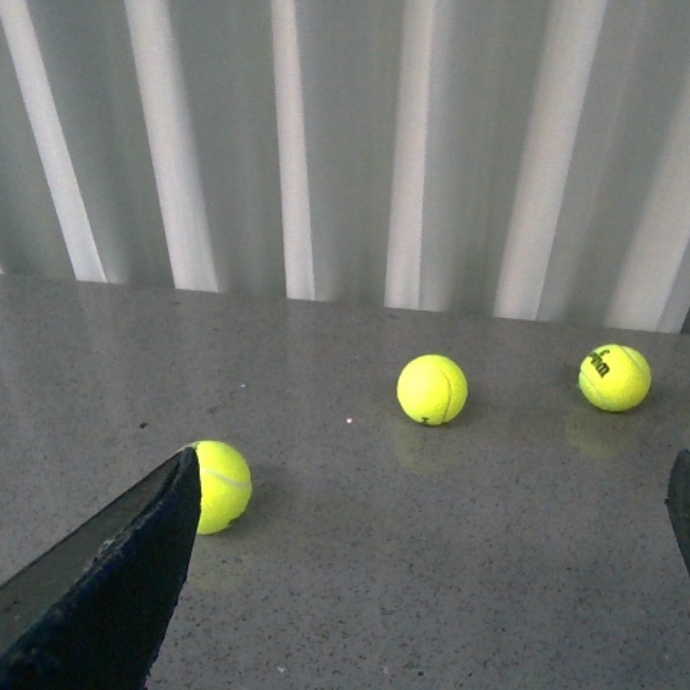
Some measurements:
(1) Please say if the ball at (430, 384) is on the left or right of the tool.
Solution: right
(2) tcp to the ball at (430, 384) along the approach axis, how far
Measure in meters. Leave out the unit.
Solution: 0.367
